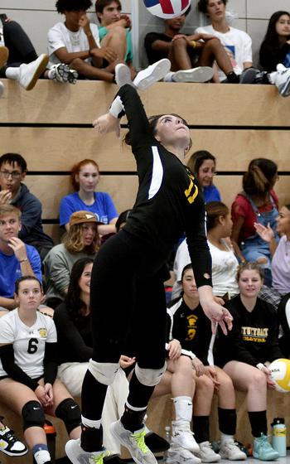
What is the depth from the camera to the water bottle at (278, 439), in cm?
1015.8
